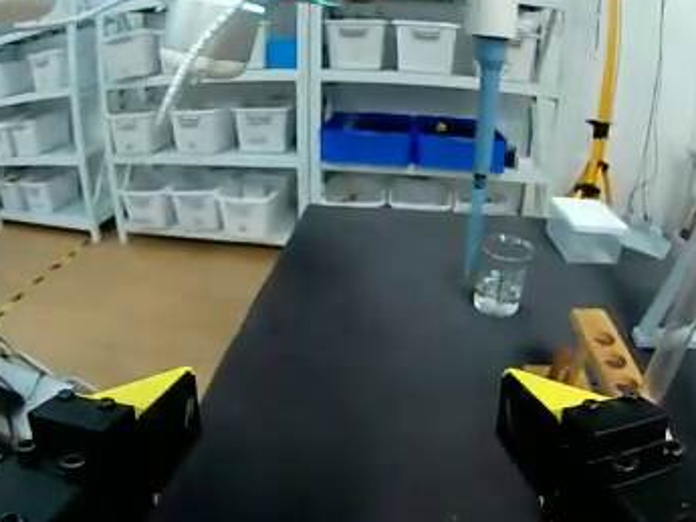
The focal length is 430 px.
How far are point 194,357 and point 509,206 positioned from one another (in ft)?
5.774

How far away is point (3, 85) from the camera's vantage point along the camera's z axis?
197.6 centimetres

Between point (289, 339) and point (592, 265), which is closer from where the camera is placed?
point (289, 339)

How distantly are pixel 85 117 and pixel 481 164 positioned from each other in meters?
2.751

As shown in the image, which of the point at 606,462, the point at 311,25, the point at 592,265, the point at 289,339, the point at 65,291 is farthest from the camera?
the point at 65,291

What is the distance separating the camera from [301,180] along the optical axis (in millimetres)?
2021

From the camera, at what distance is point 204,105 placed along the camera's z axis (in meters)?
2.333

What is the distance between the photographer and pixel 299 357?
16.90 inches

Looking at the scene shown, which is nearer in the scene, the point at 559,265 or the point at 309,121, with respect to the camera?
the point at 559,265

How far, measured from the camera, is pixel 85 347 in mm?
1488

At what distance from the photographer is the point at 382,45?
1718 millimetres

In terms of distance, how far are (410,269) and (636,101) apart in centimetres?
232.7

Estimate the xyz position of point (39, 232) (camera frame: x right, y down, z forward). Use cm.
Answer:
(-216.3, -15.0, 241.5)

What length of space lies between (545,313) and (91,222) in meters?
2.580

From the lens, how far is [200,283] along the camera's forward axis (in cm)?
196.9

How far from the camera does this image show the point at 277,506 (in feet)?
0.899

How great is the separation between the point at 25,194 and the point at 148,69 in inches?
57.69

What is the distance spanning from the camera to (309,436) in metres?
0.338

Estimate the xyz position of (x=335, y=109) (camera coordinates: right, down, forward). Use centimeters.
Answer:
(-7.1, -86.8, 234.5)

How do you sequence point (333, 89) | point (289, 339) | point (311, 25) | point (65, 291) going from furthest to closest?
1. point (333, 89)
2. point (65, 291)
3. point (311, 25)
4. point (289, 339)

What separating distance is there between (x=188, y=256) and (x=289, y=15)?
1417mm

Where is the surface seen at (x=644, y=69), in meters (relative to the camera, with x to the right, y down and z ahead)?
(1.757, -1.088, 1.873)

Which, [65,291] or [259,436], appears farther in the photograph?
[65,291]
